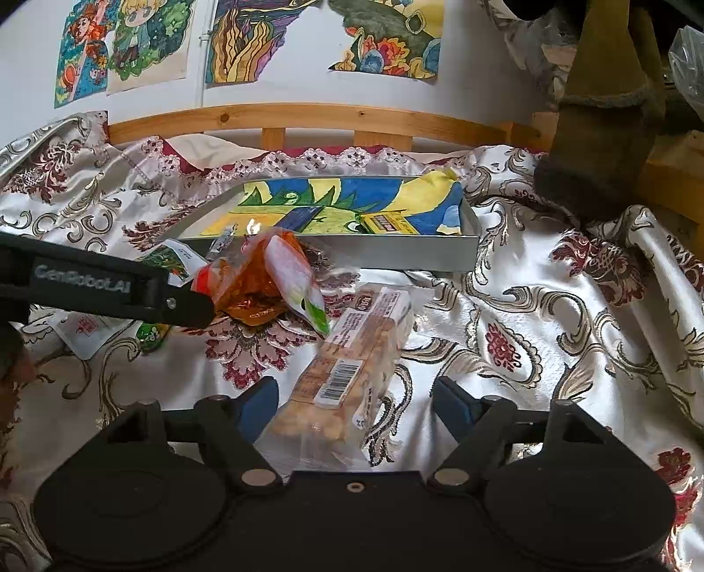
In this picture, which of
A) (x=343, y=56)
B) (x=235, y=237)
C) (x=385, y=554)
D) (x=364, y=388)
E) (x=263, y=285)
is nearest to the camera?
(x=385, y=554)

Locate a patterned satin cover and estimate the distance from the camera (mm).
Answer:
[549, 317], 247 mm

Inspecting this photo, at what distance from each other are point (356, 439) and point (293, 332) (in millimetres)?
92

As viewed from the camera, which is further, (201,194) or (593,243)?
(201,194)

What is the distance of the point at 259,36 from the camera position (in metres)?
0.521

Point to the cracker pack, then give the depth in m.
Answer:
[356,352], 0.172 m

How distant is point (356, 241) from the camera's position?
28.4 cm

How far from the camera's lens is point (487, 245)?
0.319 m

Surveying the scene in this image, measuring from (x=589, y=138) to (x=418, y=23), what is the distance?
0.529 metres

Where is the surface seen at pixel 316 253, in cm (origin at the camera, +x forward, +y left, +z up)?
(28.6, 3.5, 4.4)

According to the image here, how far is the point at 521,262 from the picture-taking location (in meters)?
0.322

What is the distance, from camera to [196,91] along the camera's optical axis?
1.875 feet

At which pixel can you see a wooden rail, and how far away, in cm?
(307, 118), 57.2 cm

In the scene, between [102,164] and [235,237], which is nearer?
[235,237]

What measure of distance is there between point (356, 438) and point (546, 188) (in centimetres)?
32.5

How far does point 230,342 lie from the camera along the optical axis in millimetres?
199

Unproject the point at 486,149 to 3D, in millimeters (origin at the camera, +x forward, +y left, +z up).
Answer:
(481, -220, 260)

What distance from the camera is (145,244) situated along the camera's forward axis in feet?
1.226

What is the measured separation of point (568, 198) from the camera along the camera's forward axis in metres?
0.295

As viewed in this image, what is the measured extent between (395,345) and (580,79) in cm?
35.1
